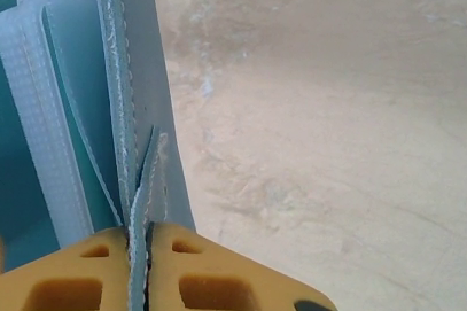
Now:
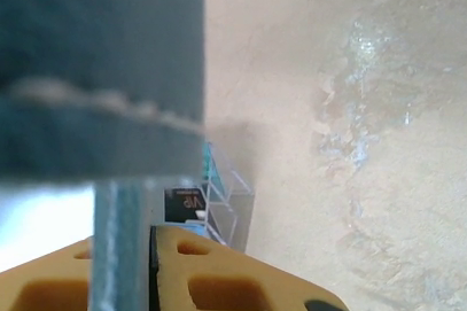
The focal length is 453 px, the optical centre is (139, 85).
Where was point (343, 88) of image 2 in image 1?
[188, 28]
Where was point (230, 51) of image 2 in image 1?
out of view
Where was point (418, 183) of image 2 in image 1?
[256, 108]
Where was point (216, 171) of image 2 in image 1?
hidden
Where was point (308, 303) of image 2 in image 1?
on the gripper
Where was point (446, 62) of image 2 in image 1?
[273, 2]
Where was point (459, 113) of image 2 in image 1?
[285, 45]
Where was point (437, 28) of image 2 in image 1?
out of view
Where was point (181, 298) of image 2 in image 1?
on the gripper
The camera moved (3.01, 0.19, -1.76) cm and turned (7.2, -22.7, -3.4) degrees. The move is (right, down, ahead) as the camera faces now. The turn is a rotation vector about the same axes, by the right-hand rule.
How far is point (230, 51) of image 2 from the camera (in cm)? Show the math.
Same point in image 1: out of view, so can't triangulate
Depth by eye ≈ 53.8 cm
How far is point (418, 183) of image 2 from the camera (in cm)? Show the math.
Same point in image 1: (256, 108)
Lens distortion: small
With the camera's turn undone = (256, 108) rotated by (-7.2, 22.7, 3.4) degrees = (483, 193)
Disparity in x = 483 - 418 = 65 px
Pixels from centre = 483 - 139 = 344 px
Depth = (focal length × move right - pixels from centre × move ahead) / disparity = (453 × 3.01 - 344 × (-1.76)) / 65 = (1363.53 - (-605.44)) / 65 = 1968.97 / 65 = 30.3 cm
